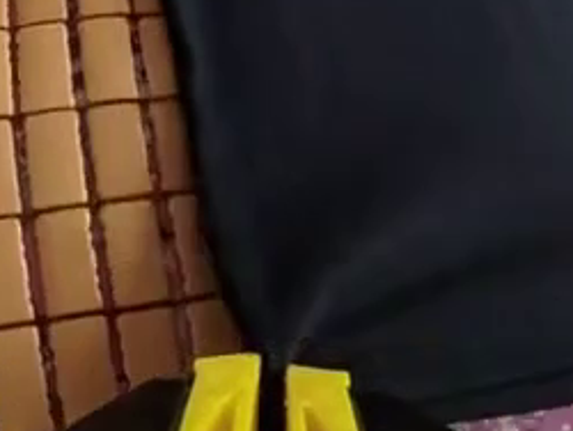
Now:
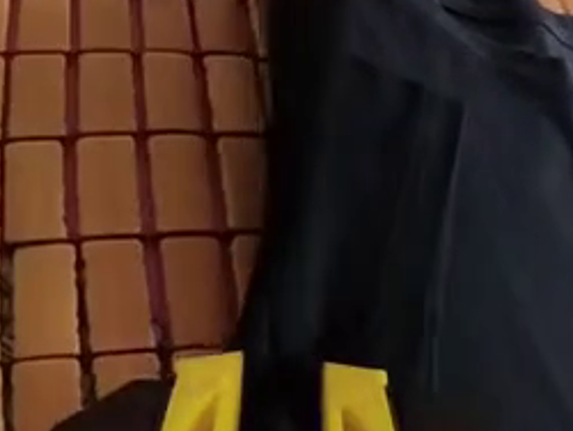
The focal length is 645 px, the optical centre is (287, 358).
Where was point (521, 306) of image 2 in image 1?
out of view
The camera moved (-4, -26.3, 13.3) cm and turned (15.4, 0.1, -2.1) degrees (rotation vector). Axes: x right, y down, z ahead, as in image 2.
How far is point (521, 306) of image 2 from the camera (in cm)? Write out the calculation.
In image 1: out of view, so can't triangulate
Depth by eye ≈ 27.4 cm
